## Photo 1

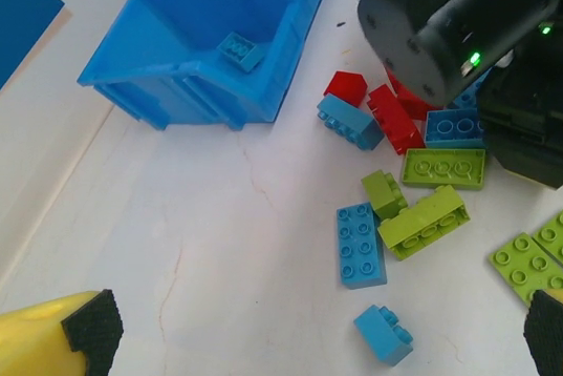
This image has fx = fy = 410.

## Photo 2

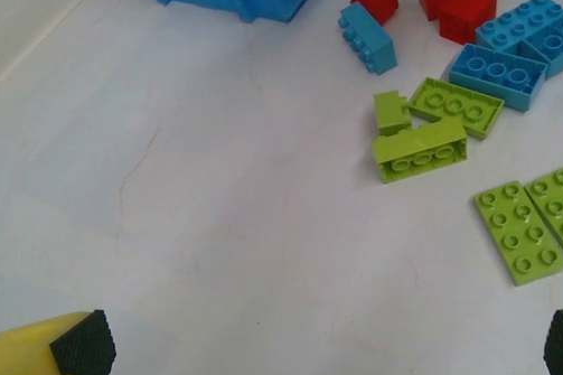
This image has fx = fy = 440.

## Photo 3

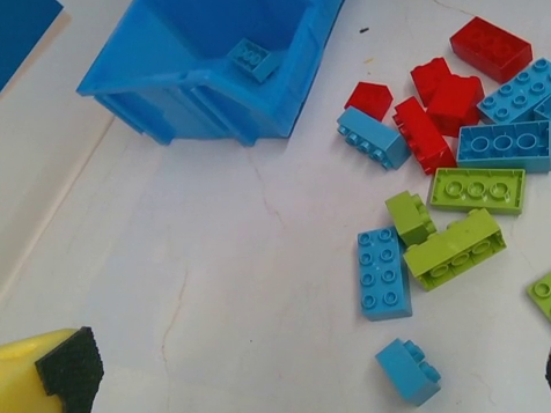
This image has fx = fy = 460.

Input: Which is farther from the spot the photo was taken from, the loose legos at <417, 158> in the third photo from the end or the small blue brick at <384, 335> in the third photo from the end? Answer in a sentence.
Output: The loose legos lies farther out.
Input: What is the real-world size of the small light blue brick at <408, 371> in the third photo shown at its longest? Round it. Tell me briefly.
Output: around 4 centimetres
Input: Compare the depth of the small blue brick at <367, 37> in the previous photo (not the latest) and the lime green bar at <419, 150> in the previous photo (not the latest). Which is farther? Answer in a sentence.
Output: It would be the small blue brick.
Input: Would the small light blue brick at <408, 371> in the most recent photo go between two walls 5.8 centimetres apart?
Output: yep
